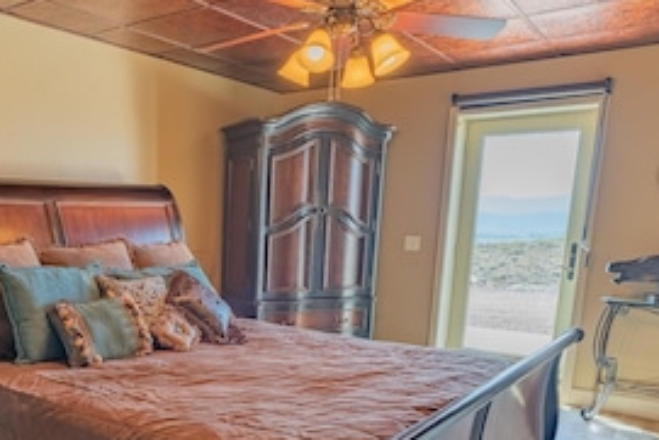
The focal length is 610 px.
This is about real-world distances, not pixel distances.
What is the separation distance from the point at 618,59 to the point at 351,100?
5.99 feet

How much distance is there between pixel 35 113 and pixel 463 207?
3390 mm

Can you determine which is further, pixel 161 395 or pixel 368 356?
pixel 368 356

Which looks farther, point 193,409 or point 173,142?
point 173,142

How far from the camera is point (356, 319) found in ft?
16.6

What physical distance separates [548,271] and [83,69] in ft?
12.1

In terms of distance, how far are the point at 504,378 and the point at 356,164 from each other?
308 centimetres

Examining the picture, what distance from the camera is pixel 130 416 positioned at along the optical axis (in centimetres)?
167

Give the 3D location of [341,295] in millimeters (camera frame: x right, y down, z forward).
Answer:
(51, 612, 4920)

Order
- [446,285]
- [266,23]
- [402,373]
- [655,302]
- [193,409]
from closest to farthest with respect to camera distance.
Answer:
[193,409]
[402,373]
[266,23]
[655,302]
[446,285]

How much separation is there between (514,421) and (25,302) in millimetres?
2008

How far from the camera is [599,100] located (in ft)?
15.9

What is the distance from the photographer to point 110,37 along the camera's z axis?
3843 mm

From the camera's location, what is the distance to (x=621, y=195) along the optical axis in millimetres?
4787

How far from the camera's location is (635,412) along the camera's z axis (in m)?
4.69

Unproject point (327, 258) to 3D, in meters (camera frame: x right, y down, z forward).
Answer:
(-0.06, 0.32, 4.79)

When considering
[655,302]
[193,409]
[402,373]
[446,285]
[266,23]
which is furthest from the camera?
[446,285]

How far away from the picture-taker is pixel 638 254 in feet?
15.5

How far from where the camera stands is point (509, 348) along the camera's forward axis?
5394mm

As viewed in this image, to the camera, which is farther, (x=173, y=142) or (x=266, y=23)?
(x=173, y=142)

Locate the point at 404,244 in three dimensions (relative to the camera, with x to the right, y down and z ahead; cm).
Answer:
(55, 24, 537)

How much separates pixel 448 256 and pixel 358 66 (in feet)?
9.26

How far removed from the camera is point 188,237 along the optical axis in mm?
4704
